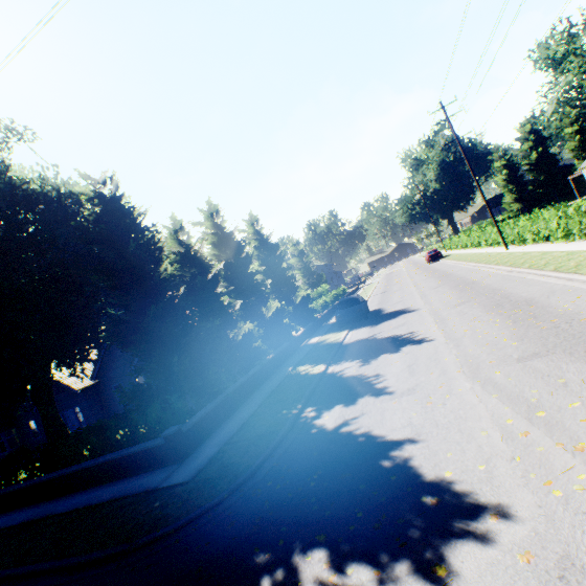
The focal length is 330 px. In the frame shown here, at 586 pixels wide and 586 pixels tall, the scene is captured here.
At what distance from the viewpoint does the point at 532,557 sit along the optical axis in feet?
10.3

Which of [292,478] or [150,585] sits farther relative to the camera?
[292,478]

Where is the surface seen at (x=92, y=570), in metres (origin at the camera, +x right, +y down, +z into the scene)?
(-3.65, 5.05, 5.94)

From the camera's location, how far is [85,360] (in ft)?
46.3

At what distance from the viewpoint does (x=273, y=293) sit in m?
26.9

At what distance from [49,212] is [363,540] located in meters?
16.2

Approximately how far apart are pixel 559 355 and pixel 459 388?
1930 millimetres

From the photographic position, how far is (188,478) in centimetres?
797

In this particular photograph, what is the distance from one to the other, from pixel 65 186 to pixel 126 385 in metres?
13.6

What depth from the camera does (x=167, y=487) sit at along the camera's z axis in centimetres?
800

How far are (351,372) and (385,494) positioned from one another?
6775 millimetres

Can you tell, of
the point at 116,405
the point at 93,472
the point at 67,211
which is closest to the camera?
the point at 93,472

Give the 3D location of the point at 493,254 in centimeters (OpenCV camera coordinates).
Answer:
(1497, -284, 2565)

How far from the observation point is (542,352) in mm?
7101

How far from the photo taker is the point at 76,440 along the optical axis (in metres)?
11.4

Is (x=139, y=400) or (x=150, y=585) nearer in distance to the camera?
(x=150, y=585)

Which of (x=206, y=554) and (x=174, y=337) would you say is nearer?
(x=206, y=554)

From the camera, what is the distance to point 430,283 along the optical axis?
84.7 ft

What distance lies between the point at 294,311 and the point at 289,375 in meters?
11.9

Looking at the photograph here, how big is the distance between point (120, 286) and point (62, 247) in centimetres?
350

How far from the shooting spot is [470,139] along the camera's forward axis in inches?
2683

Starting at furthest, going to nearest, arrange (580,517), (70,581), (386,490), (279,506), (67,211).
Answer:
(67,211) > (70,581) > (279,506) > (386,490) > (580,517)

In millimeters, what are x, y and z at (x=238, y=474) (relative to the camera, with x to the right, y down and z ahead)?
(-1187, 3882, 7097)
